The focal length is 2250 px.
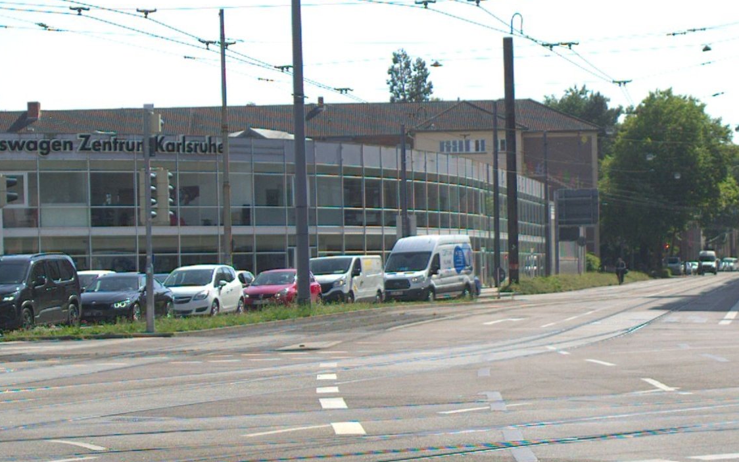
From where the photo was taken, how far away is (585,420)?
20.0 metres

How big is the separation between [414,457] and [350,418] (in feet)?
14.5

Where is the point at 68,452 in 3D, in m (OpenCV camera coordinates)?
(-2.36, 1.72, 17.54)

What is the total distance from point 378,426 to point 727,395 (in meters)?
5.17

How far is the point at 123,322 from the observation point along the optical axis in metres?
50.5

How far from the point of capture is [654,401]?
2270cm

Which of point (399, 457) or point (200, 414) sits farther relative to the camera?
point (200, 414)

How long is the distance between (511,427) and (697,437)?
1953mm

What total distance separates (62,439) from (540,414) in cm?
456

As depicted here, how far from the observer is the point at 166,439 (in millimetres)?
18774

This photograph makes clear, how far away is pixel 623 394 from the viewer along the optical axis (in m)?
24.1

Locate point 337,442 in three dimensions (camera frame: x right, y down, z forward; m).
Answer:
(-0.26, 1.69, 18.08)

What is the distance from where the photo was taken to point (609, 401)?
75.0 ft

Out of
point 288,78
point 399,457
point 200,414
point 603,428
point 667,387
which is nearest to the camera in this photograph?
point 399,457

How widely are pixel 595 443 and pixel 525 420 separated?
2.43m

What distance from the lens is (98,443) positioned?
714 inches

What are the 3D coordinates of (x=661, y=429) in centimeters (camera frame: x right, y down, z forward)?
(243, 164, 1879)

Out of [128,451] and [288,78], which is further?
[288,78]

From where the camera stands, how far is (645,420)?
65.2 ft

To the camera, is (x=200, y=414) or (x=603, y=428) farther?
(x=200, y=414)

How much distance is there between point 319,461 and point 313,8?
4760 cm

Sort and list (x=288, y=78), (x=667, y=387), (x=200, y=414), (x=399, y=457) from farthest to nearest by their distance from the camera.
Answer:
(x=288, y=78) → (x=667, y=387) → (x=200, y=414) → (x=399, y=457)

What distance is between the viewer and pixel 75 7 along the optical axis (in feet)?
122
